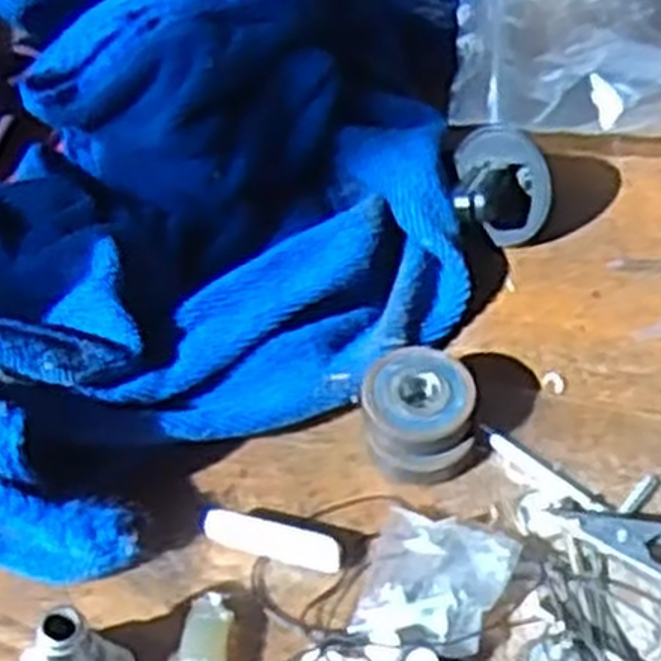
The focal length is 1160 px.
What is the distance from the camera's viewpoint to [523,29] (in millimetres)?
388

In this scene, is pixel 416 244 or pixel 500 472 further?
pixel 416 244

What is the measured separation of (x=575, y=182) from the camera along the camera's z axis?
0.381 m

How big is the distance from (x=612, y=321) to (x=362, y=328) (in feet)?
0.250

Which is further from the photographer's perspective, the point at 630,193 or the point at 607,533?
the point at 630,193

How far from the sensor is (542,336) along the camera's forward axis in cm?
34.1

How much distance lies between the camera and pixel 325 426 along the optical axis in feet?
1.040

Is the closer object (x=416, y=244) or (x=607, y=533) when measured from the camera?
(x=607, y=533)

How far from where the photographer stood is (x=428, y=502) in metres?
0.304

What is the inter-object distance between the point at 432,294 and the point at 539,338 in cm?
3.4

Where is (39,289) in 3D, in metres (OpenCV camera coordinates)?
(-0.075, -0.010, 0.300)

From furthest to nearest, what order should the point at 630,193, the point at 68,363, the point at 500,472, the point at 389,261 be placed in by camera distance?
1. the point at 630,193
2. the point at 389,261
3. the point at 500,472
4. the point at 68,363

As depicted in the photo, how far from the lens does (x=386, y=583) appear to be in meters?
0.280

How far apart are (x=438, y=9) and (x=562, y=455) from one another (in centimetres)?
16.4

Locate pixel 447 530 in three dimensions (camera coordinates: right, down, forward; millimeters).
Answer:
(29, 50, 288)

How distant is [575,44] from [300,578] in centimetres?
20.7

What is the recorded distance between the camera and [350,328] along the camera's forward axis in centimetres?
32.7

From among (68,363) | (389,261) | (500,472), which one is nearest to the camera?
(68,363)

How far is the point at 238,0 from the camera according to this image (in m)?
0.336

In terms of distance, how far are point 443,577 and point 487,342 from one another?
3.31 inches

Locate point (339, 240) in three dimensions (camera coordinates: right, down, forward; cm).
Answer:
(0.3, -2.5, 33.1)

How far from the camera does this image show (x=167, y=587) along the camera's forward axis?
285 millimetres

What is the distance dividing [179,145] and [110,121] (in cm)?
2.5
